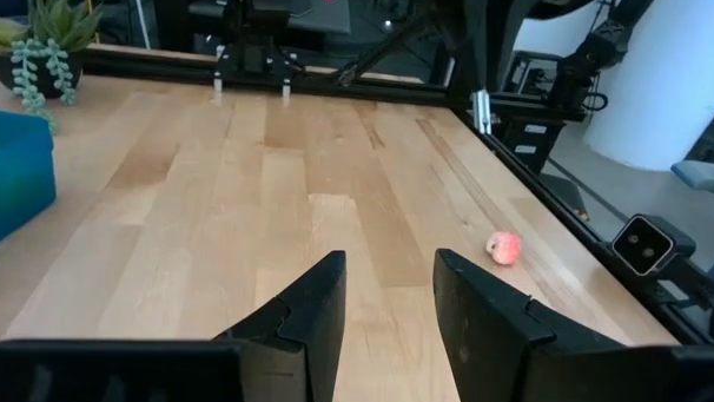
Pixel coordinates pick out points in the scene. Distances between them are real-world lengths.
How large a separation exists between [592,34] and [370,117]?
0.44 metres

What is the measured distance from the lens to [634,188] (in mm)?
2644

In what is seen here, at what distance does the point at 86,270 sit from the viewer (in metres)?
0.27

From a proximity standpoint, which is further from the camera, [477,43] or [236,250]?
[236,250]

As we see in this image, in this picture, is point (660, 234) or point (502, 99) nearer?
point (660, 234)

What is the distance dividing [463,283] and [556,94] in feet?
2.67

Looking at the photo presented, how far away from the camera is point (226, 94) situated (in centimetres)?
58.9

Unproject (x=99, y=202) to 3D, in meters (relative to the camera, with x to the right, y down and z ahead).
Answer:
(-0.224, 0.001, 0.328)

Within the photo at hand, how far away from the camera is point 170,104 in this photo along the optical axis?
1.722ft

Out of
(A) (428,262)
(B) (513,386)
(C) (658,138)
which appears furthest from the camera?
(C) (658,138)

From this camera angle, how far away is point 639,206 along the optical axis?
240.7cm

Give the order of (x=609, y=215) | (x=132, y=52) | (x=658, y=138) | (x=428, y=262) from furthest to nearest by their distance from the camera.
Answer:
1. (x=658, y=138)
2. (x=609, y=215)
3. (x=132, y=52)
4. (x=428, y=262)

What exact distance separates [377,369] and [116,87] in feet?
1.79

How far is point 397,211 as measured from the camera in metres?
0.39

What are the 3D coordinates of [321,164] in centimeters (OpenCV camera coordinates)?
(-4.2, -4.3, 45.1)

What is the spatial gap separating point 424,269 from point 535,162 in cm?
58.1

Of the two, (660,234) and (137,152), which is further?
(137,152)

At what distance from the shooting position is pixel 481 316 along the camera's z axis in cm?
7.3

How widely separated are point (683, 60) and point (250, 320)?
352.5 centimetres

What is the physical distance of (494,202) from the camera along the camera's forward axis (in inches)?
17.38

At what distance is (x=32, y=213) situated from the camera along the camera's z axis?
0.967 ft

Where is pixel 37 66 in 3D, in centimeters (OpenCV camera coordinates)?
(-37.3, -15.7, 43.7)

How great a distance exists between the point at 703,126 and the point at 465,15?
10.762ft
